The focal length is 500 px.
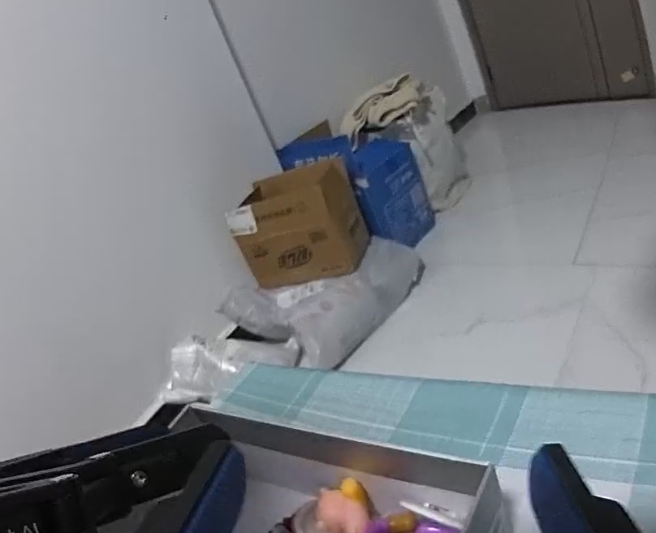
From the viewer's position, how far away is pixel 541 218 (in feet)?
4.20

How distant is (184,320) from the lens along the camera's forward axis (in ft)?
3.77

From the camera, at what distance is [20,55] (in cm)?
82.6

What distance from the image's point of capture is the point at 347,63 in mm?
1627

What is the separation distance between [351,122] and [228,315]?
2.162 ft

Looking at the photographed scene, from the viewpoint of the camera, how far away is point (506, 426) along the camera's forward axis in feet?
0.82

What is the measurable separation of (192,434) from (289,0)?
1542 mm

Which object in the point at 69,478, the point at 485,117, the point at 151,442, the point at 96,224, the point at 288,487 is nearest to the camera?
the point at 69,478

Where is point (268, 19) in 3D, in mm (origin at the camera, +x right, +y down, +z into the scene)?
(-192, -732, 1350)

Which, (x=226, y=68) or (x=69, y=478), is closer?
(x=69, y=478)

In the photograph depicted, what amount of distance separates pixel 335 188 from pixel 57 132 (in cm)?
62.9

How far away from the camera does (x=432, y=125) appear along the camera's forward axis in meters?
1.46

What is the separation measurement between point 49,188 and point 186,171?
34.7 cm

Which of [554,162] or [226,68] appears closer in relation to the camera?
[226,68]

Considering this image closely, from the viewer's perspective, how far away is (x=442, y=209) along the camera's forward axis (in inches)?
60.98

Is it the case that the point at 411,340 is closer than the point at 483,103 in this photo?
Yes

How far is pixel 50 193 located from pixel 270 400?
31.70 inches

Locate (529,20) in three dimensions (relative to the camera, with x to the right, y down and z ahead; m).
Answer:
(0.897, -1.179, 2.011)

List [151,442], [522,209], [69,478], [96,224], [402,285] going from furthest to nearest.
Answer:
[522,209], [402,285], [96,224], [151,442], [69,478]

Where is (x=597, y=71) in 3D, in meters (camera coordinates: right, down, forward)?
(1.202, -0.939, 1.945)

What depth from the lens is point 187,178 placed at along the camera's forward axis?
1.16 m

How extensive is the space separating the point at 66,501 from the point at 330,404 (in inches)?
9.27

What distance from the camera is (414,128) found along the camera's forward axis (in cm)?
138.8
